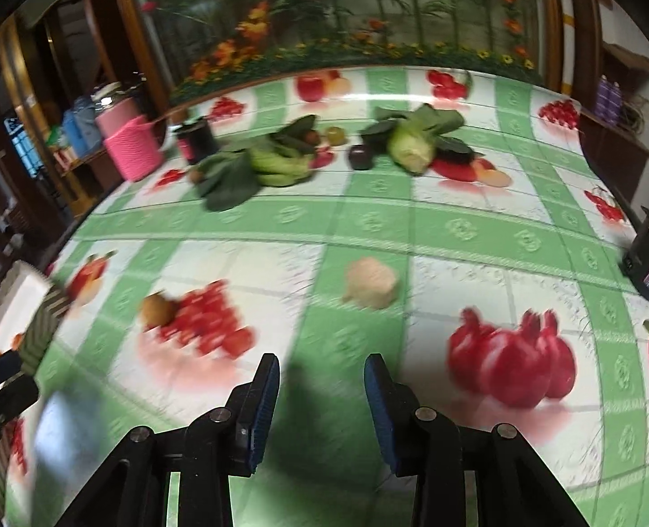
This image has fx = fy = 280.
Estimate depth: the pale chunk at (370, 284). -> It's 0.145 m away.
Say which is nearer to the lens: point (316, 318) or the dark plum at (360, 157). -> That would be point (316, 318).
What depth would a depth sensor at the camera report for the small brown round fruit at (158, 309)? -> 0.157 m.
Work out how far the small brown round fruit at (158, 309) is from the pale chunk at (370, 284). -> 0.135 m or so.
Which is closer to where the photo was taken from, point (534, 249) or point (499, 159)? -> That would be point (534, 249).
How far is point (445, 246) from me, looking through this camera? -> It's 0.179 m away.
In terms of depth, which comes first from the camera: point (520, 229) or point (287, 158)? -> point (520, 229)
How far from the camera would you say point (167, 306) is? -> Close to 0.163 m.
